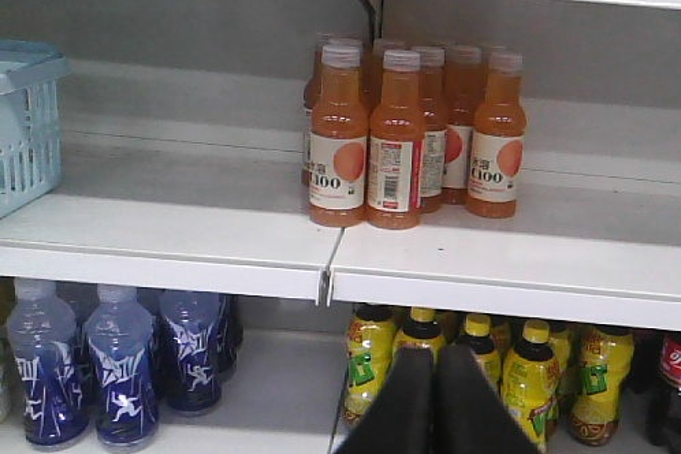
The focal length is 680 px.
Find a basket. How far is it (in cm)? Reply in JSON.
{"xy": [32, 67], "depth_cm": 69.8}
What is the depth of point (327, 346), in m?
1.084
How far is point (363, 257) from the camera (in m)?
0.704
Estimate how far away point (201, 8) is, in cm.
91.6
